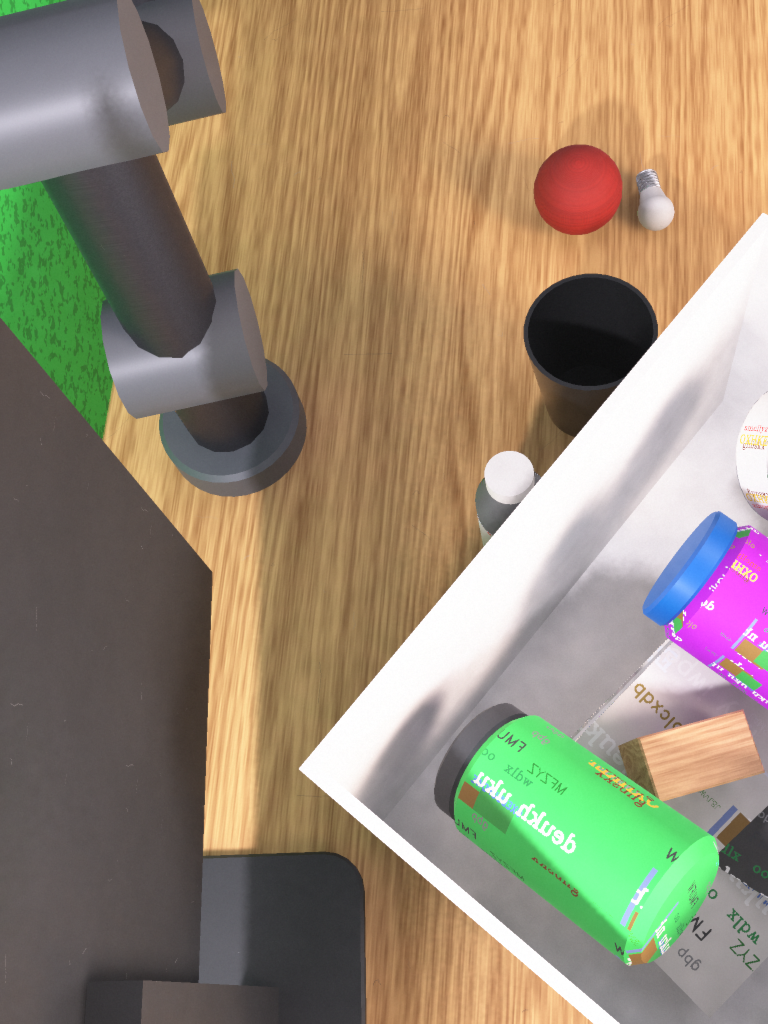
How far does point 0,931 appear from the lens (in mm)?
462

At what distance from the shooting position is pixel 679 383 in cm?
75.2

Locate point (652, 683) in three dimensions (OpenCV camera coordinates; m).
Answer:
(0.158, 0.101, 0.730)

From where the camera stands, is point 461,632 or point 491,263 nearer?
point 461,632

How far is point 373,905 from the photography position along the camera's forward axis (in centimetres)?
80.4

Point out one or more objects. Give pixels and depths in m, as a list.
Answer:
- jar [577, 832]: 0.623 m

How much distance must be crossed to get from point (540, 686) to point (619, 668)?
5.4 centimetres

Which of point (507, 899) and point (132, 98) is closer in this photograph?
point (132, 98)

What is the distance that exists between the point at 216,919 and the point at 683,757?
32.6 centimetres

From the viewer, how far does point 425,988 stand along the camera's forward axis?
2.562 feet

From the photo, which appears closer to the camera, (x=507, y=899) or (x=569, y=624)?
(x=507, y=899)

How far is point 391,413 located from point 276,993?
0.41 metres

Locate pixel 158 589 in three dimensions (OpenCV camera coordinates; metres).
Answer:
(-0.124, 0.043, 0.681)

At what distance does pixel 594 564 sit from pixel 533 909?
235 mm

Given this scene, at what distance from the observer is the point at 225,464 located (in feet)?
2.94

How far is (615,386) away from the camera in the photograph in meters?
0.80

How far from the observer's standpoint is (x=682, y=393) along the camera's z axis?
0.78 m

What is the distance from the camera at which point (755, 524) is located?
858 millimetres
